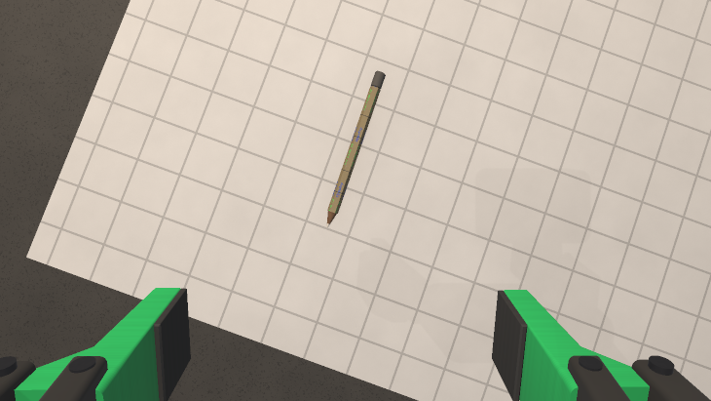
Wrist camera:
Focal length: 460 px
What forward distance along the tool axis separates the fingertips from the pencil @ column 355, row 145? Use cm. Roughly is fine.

27 cm

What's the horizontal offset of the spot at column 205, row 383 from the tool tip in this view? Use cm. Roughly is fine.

Left: 12 cm

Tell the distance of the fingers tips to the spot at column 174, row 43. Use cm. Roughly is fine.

36 cm

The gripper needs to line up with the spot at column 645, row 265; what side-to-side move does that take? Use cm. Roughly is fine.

Right: 26 cm

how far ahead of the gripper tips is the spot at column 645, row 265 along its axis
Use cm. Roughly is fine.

25 cm

